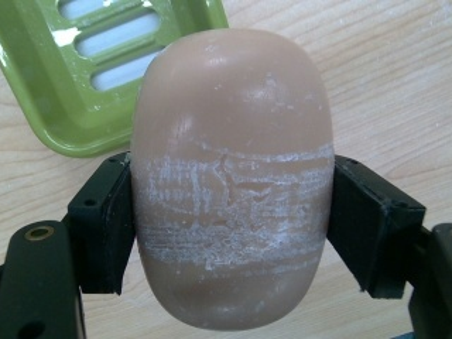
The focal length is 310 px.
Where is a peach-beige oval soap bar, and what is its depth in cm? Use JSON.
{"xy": [232, 140], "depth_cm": 6.6}
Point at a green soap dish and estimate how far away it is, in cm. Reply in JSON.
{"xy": [75, 47], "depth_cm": 14.9}
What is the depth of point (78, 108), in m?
0.155
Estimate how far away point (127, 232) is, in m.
0.080
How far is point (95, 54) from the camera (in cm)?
15.1
